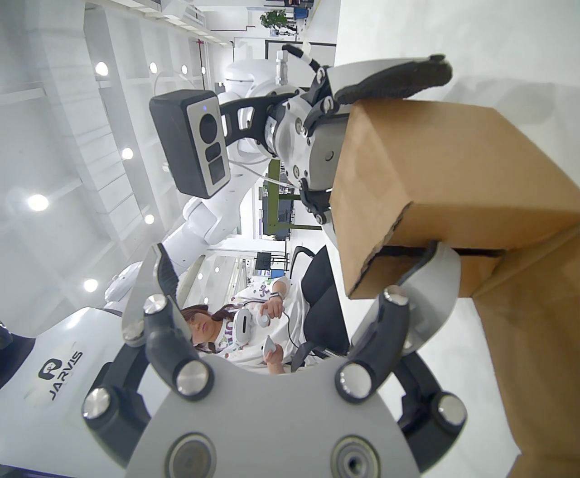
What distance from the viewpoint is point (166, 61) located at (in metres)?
4.880

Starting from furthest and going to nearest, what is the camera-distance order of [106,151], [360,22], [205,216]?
[106,151] > [205,216] > [360,22]

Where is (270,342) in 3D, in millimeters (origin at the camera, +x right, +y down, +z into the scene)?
(-67, 486, 873)

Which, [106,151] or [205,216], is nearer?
[205,216]

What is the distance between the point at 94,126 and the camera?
3.825 meters

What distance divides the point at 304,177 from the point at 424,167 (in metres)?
0.106

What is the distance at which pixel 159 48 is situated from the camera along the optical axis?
4.646m

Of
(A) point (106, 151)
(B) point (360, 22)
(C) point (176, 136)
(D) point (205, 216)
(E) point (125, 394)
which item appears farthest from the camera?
(A) point (106, 151)

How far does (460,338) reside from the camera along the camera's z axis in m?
0.131

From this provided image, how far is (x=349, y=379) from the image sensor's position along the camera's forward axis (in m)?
0.054

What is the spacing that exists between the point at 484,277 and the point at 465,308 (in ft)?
0.118

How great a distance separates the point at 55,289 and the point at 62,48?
154.04 inches

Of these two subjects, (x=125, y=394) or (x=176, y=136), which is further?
(x=176, y=136)

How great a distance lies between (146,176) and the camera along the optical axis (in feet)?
15.343

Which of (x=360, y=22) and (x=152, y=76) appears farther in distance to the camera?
(x=152, y=76)

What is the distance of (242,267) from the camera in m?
5.982

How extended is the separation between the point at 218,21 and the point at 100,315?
7.073 m

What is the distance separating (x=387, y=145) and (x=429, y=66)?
51 millimetres

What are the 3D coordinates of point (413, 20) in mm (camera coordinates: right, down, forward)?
(113, -183, 179)

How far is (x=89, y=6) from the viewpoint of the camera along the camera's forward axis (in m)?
3.181

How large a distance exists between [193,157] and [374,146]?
0.113 metres

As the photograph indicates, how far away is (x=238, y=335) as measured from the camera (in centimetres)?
92.7

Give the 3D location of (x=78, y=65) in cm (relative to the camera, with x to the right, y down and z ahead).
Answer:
(-357.6, -272.1, 335.2)
